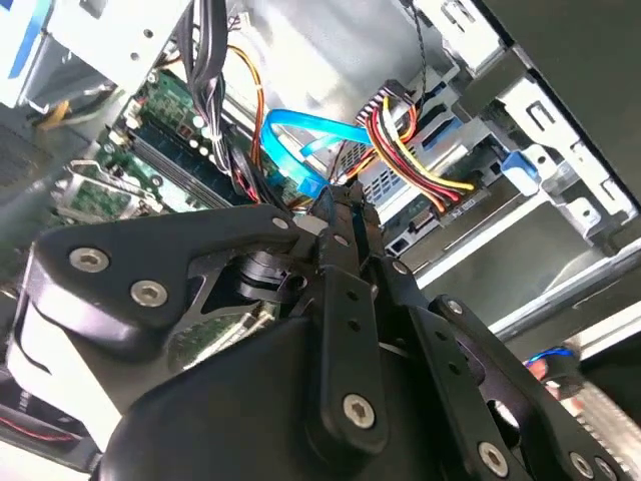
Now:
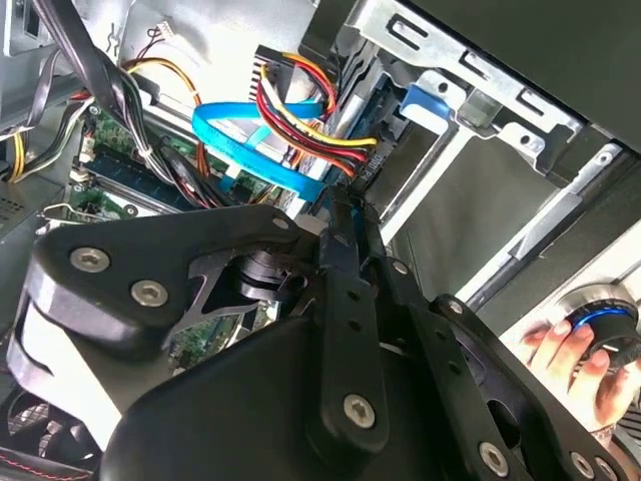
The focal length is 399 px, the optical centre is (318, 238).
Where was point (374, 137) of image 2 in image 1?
[471, 184]
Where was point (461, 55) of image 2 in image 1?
[573, 143]
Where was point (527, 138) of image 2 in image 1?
[588, 212]
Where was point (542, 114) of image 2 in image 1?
[613, 200]
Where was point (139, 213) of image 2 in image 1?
[164, 186]
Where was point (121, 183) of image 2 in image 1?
[163, 155]
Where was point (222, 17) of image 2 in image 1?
[301, 22]
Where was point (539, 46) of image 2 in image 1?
[635, 152]
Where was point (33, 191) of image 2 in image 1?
[59, 142]
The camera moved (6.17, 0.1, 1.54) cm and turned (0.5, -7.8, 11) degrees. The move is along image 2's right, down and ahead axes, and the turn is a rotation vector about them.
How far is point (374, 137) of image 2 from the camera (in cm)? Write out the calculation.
Same point in image 1: (471, 184)
Lens distortion: small
Corrected for the turn = (471, 184) rotated by (-0.5, 7.8, -11) degrees = (522, 149)
Shift in x = 522 - 374 = 148 px
Pixels from centre = 522 - 318 = 204 px
Depth = (focal length * move right - pixels from centre * move ahead) / shift = (399 * 6.17 - 204 * 1.54) / 148 = (2461.83 - 314.16) / 148 = 2147.67 / 148 = 14.5 cm
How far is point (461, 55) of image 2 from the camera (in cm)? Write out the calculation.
Same point in image 1: (573, 143)
Lens distortion: small
Corrected for the turn = (573, 143) rotated by (-0.5, 7.8, -11) degrees = (630, 80)
Shift in x = 630 - 461 = 169 px
Pixels from centre = 630 - 318 = 312 px
Depth = (focal length * move right - pixels from centre * move ahead) / shift = (399 * 6.17 - 312 * 1.54) / 169 = (2461.83 - 480.48) / 169 = 1981.35 / 169 = 11.7 cm
